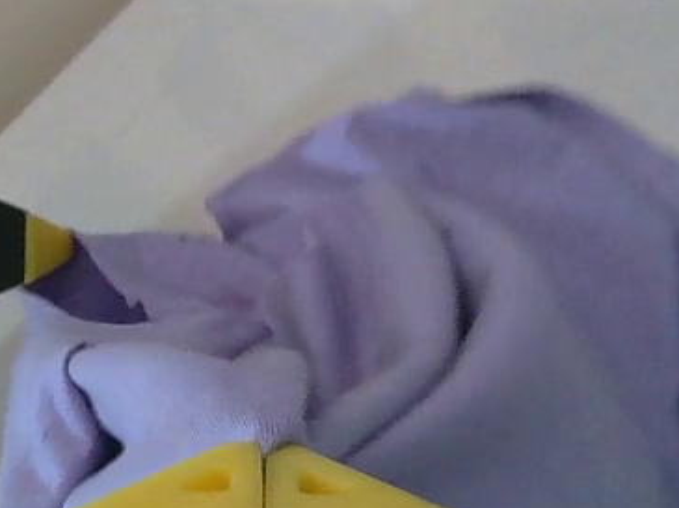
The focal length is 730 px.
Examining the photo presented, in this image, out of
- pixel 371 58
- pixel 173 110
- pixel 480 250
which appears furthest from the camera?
pixel 173 110

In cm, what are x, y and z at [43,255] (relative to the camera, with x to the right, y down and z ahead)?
(-14.5, 0.1, 34.6)

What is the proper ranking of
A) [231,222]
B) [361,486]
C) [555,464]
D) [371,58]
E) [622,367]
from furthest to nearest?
[371,58] > [231,222] > [622,367] > [555,464] > [361,486]

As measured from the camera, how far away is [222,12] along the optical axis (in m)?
0.643

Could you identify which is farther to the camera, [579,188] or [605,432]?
[579,188]

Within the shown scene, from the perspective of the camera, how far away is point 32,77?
781 mm

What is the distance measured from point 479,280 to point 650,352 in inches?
2.65

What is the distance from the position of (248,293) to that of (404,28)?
0.827 ft

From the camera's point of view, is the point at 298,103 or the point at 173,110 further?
the point at 173,110

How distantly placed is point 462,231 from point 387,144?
7.5 centimetres

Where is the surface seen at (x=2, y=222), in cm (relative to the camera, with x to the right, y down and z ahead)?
(-16.0, -1.5, 33.1)

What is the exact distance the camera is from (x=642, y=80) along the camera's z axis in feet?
1.269

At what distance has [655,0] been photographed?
41.8 cm

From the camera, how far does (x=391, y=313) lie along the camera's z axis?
310mm

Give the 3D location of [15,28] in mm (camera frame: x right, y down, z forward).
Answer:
(-354, -246, 755)

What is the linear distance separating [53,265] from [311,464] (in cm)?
29.9

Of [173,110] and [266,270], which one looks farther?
[173,110]

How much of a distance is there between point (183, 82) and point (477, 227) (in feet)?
1.155

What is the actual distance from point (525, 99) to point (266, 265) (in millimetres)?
156

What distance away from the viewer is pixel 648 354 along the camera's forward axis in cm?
28.5

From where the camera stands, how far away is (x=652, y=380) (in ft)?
0.911

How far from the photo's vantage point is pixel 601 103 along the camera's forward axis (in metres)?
0.390

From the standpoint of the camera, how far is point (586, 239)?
1.060 feet
